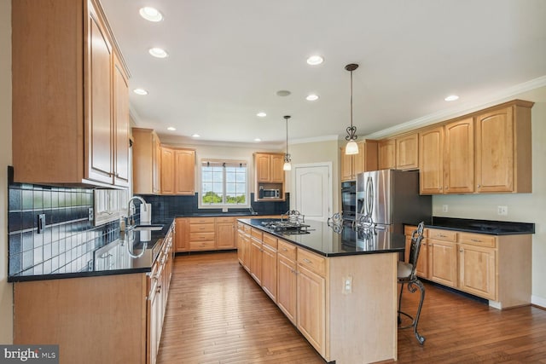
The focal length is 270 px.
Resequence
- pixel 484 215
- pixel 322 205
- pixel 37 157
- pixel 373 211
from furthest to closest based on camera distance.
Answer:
1. pixel 322 205
2. pixel 373 211
3. pixel 484 215
4. pixel 37 157

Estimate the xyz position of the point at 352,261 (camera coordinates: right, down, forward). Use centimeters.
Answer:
(61, 61, 211)

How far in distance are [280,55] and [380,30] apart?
88 cm

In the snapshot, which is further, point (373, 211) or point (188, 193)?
point (188, 193)

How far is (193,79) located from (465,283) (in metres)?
4.14

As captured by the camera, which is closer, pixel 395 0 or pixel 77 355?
pixel 77 355

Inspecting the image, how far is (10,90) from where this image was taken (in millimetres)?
1376

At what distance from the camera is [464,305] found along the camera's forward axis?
3.30m

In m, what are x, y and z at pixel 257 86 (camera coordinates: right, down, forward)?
(-0.19, -1.15, 3.32)

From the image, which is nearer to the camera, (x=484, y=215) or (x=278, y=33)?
(x=278, y=33)

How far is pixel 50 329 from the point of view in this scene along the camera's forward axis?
4.91 feet

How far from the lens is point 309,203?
6445mm

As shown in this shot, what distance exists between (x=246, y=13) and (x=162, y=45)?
2.90ft

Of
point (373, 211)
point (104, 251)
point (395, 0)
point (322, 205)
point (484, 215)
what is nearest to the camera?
point (395, 0)

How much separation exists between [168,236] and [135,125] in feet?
7.85

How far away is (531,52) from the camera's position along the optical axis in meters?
2.56

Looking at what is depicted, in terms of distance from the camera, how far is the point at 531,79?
3191 millimetres

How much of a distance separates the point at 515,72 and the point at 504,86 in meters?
0.43

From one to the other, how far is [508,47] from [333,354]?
302cm

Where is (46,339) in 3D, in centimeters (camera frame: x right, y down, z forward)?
(-123, 86, 149)

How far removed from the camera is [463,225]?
12.9ft

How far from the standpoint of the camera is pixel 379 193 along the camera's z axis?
15.0 feet

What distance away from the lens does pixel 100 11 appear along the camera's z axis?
5.20ft
